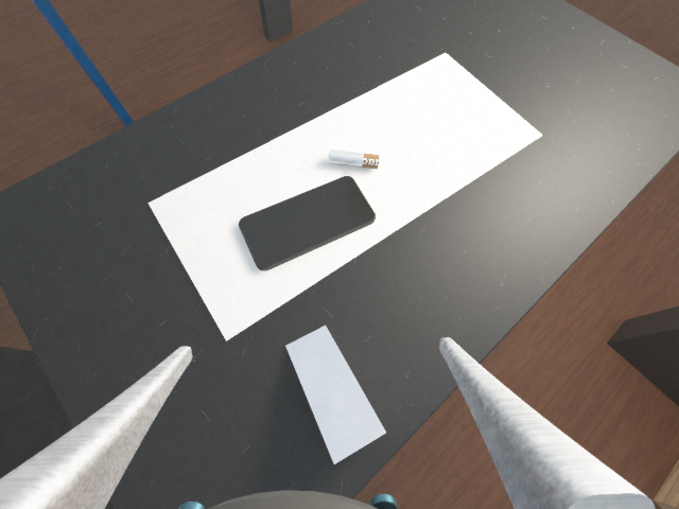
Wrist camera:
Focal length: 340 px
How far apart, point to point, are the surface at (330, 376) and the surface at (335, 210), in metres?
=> 0.194
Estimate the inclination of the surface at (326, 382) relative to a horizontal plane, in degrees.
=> 29
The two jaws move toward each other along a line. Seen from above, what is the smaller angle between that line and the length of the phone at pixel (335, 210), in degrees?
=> 25
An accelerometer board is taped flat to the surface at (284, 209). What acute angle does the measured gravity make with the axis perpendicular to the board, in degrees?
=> 0
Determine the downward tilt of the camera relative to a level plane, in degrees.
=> 67
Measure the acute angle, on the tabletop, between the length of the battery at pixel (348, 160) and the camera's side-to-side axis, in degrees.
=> 7
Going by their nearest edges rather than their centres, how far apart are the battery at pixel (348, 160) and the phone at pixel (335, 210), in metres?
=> 0.017
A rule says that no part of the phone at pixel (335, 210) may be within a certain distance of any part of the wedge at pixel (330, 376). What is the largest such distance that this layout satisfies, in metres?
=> 0.085
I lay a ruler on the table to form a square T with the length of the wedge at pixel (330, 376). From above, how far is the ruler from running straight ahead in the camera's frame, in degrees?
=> 63
